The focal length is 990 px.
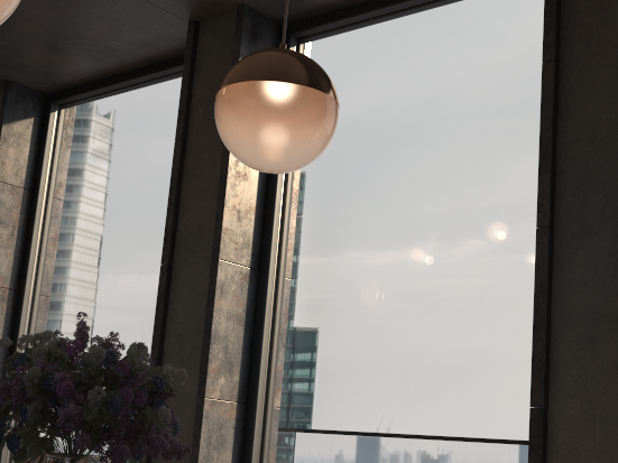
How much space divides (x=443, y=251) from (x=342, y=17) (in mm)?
1271

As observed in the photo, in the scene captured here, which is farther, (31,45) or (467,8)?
(31,45)

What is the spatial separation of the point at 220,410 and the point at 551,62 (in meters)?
2.00

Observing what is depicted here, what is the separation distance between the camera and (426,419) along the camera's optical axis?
12.4 feet

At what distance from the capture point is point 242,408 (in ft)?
14.3

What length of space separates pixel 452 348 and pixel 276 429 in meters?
0.94

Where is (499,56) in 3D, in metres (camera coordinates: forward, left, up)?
(3.95, -0.76, 0.70)

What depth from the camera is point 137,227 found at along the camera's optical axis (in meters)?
5.22

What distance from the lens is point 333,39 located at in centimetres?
459

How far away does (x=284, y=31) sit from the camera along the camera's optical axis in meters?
1.95

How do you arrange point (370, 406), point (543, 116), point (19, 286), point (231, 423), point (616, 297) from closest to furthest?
point (616, 297), point (543, 116), point (370, 406), point (231, 423), point (19, 286)

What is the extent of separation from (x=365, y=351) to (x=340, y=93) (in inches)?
47.0

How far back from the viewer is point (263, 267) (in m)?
4.49

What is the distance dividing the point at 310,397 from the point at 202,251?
82cm

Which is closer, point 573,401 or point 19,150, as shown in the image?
point 573,401

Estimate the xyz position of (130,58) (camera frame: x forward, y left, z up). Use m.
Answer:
(5.36, 0.95, 0.92)

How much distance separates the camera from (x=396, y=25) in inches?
171

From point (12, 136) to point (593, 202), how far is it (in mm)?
3721

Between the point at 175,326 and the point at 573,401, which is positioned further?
the point at 175,326

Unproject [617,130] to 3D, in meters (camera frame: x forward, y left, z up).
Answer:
(3.25, -1.02, 0.33)

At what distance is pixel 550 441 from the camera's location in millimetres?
3153

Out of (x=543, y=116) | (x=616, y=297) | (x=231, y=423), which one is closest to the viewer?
(x=616, y=297)

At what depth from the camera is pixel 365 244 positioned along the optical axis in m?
4.19
